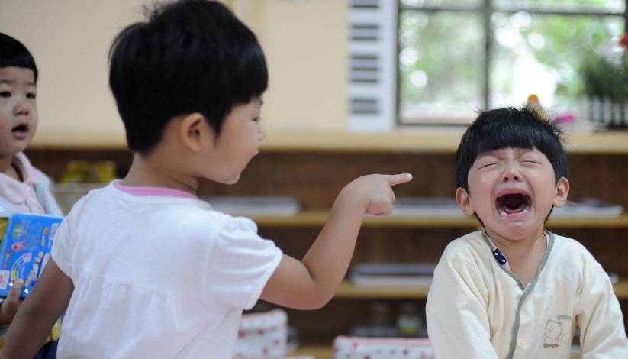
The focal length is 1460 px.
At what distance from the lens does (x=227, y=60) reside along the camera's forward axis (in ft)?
6.31

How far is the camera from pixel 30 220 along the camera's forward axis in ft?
8.86

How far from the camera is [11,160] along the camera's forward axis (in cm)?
301

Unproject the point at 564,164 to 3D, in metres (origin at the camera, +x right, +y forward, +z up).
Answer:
(0.46, 2.69, 0.03)

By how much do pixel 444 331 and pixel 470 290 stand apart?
3.2 inches

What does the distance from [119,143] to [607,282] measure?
133 inches

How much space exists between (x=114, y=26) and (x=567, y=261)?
15.2 ft

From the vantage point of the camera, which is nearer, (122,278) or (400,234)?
(122,278)

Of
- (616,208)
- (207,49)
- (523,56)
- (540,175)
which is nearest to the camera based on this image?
(207,49)

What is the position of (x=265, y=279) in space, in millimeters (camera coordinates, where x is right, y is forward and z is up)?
(-63, 1881, -129)

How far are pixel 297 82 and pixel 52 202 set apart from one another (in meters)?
4.07

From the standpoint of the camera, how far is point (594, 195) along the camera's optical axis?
6711 millimetres

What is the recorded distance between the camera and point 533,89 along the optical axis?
8117 mm

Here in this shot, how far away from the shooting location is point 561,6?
26.3 ft

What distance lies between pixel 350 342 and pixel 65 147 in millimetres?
2837

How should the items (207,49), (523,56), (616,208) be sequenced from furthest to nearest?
(523,56), (616,208), (207,49)

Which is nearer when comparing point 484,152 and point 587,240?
point 484,152

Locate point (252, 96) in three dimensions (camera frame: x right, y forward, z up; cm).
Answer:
(-8, 201, 11)

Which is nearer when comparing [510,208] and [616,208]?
[510,208]

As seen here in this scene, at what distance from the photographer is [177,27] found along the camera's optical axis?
1949 millimetres

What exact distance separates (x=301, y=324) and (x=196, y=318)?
4828 millimetres

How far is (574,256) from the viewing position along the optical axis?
2.66 m

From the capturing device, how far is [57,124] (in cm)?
697
